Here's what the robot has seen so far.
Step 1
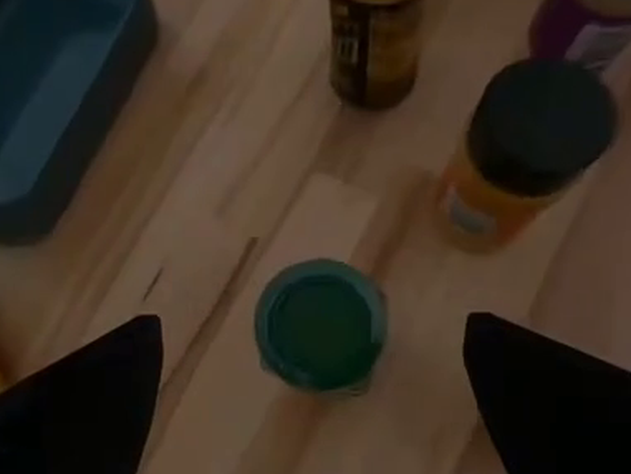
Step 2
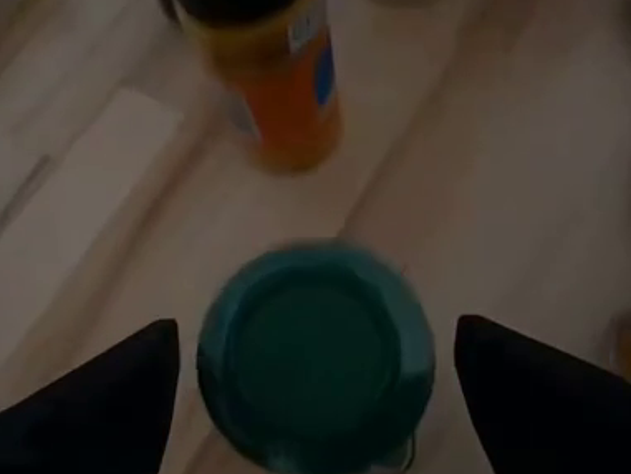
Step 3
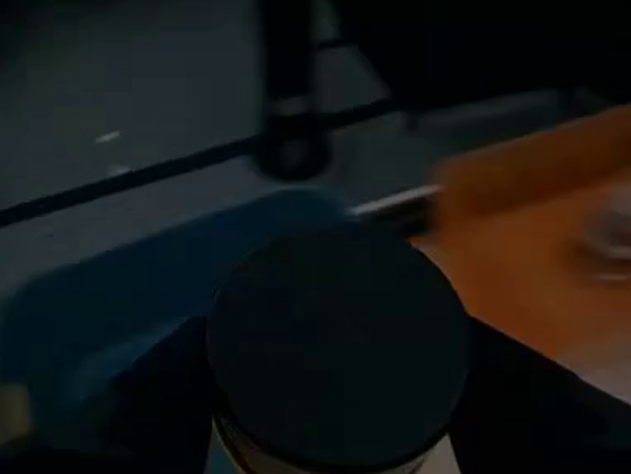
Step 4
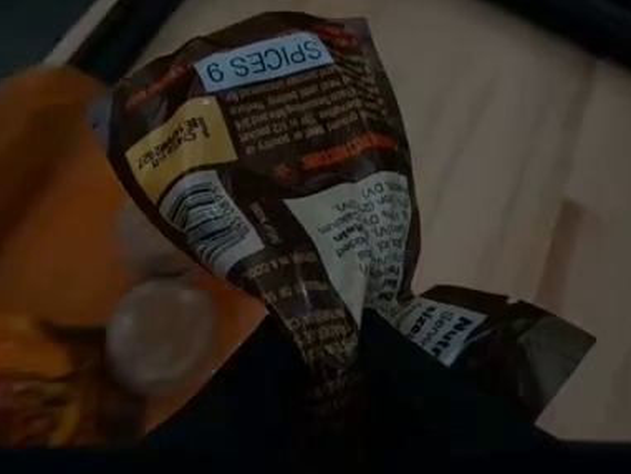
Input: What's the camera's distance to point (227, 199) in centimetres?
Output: It's about 10.6 cm away.
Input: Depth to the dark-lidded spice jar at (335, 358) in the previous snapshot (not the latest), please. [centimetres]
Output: Roughly 8.3 cm.
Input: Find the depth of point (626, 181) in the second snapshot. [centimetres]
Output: Depth: 21.8 cm.
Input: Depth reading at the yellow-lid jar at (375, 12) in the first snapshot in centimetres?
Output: Looks like 23.0 cm.
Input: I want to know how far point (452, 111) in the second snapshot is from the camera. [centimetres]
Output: Approximately 23.7 cm.
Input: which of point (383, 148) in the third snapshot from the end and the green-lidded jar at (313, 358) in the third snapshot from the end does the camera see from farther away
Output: Point (383, 148) in the third snapshot from the end is further.
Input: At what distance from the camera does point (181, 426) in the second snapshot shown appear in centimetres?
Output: About 20.3 cm from the camera.
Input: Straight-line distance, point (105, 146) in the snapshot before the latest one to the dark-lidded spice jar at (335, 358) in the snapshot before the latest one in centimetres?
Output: They're about 193.8 cm apart.
